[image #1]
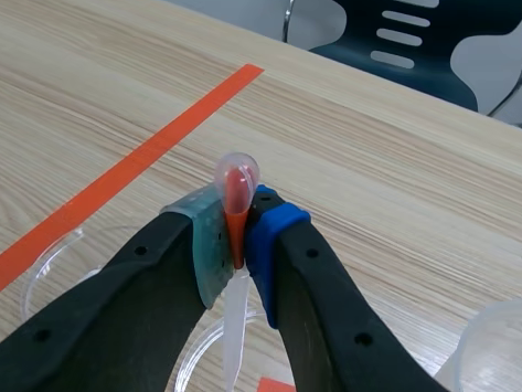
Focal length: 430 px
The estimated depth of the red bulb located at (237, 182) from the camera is 9.9 cm.
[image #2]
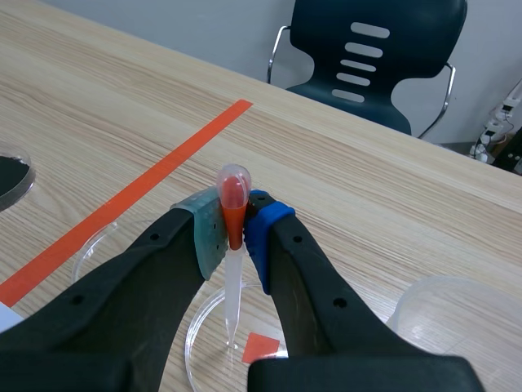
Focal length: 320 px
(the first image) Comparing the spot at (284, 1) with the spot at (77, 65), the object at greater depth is the spot at (284, 1).
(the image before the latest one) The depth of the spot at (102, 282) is 7.7 cm.
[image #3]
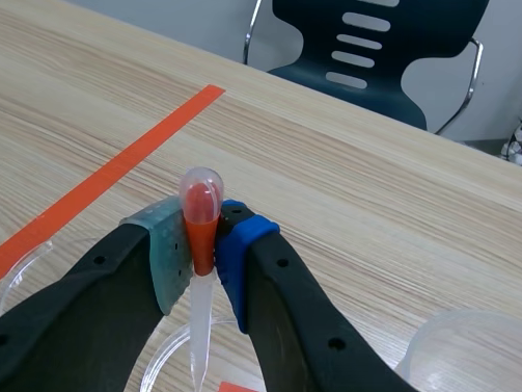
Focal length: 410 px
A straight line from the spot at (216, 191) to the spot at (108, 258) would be 3.0 cm long.
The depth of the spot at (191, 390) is 20.4 cm.
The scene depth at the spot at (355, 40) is 98.8 cm.
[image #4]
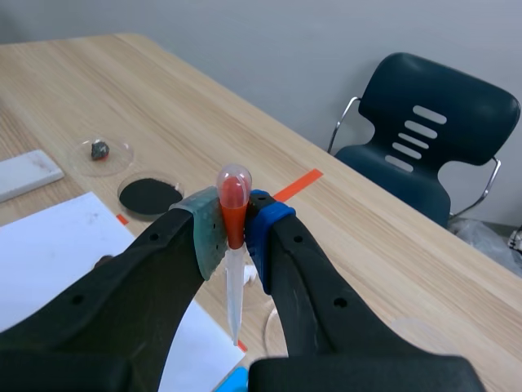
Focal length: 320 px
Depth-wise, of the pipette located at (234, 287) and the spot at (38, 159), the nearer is the pipette located at (234, 287).
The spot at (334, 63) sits 110.5 cm from the camera.
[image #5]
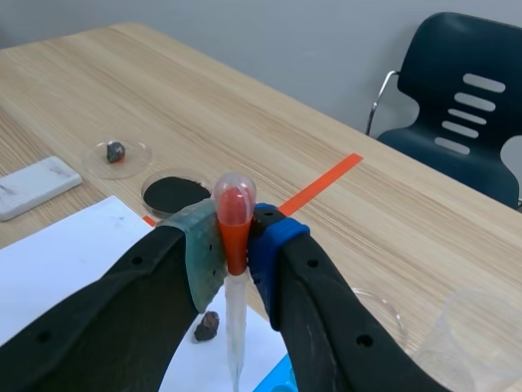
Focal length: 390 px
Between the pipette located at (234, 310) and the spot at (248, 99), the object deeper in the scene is the spot at (248, 99).
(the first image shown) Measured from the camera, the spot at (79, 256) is 25.4 cm away.
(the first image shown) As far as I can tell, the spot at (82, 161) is 30.9 cm from the camera.
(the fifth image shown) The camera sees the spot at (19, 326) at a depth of 36.1 cm.
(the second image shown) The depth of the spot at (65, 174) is 29.2 cm.
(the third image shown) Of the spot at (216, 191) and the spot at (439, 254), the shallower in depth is the spot at (216, 191).
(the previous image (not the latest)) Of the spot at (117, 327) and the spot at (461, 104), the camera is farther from the spot at (461, 104).
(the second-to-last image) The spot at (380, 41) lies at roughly 102.9 cm from the camera.
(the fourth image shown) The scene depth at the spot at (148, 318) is 7.5 cm.
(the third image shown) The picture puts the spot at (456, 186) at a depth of 36.5 cm.
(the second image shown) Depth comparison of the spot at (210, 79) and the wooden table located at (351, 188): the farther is the spot at (210, 79).
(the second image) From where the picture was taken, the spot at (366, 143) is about 38.9 cm away.
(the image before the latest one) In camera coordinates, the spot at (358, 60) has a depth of 108.3 cm.
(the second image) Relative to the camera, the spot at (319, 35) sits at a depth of 91.6 cm.
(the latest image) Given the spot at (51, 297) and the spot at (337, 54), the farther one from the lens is the spot at (337, 54).
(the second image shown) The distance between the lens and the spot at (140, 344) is 7.2 cm.
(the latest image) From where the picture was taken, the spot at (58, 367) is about 5.7 cm away.
